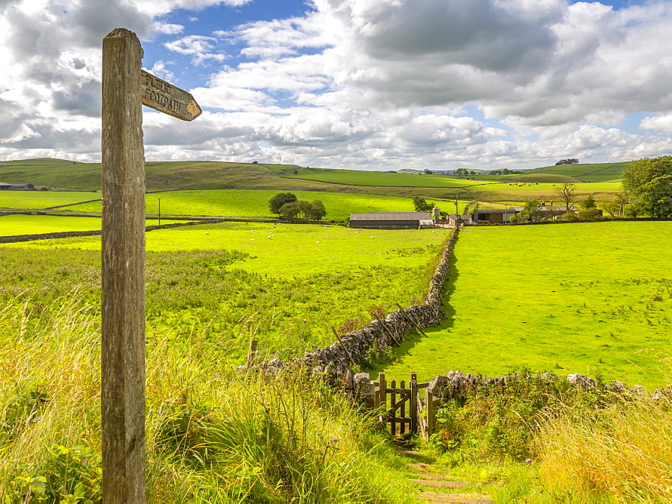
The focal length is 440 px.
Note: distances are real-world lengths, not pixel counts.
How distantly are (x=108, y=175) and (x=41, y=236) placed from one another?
59309 millimetres

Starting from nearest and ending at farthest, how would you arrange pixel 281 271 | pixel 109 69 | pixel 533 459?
pixel 109 69
pixel 533 459
pixel 281 271

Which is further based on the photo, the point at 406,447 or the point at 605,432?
the point at 406,447

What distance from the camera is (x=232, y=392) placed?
488 centimetres

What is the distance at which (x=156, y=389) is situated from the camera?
176 inches

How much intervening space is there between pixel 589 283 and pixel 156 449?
102 feet

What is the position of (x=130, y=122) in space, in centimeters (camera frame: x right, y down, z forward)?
(-133, -83, 285)

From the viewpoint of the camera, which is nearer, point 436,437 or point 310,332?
point 436,437

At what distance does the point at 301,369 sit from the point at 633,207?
84820 mm

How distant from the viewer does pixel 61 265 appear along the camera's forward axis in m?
30.7

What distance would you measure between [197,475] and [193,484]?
4.7 inches

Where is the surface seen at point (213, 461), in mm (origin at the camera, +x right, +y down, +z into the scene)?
(-1145, 1961, 4133)

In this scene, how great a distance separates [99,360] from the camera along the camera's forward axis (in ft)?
15.7

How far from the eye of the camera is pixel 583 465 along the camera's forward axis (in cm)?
493

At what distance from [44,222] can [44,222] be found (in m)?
1.20

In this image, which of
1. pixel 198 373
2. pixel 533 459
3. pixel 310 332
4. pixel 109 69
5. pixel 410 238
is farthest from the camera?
pixel 410 238

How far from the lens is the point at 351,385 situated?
10994 millimetres

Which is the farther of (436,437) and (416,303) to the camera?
(416,303)

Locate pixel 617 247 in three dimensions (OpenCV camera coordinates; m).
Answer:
(28.80, -0.49, 45.46)

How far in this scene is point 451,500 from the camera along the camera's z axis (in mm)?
5660

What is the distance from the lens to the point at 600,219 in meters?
69.1

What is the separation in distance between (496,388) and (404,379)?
4227mm

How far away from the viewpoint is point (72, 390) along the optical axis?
3.94 m
